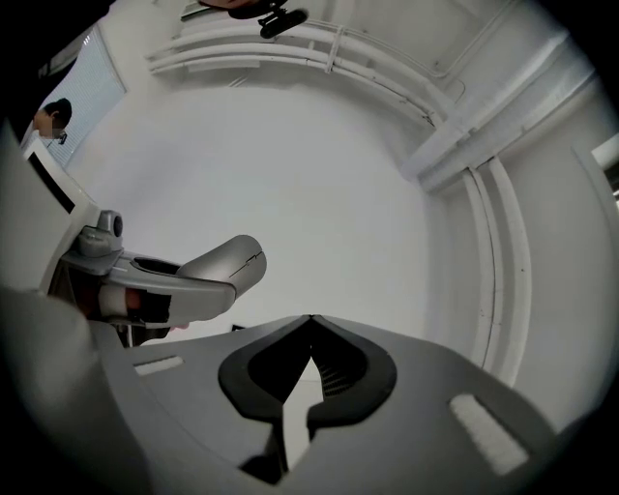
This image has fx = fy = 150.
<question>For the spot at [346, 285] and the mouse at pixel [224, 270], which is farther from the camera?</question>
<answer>the spot at [346, 285]</answer>
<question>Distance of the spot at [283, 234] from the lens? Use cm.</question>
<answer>63.1 cm</answer>
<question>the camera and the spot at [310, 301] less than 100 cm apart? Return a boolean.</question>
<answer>true</answer>
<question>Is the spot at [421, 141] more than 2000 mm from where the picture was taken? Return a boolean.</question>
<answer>false</answer>
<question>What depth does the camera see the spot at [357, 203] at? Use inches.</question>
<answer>29.4 in</answer>
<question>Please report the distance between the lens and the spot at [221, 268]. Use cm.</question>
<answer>12.2 cm</answer>
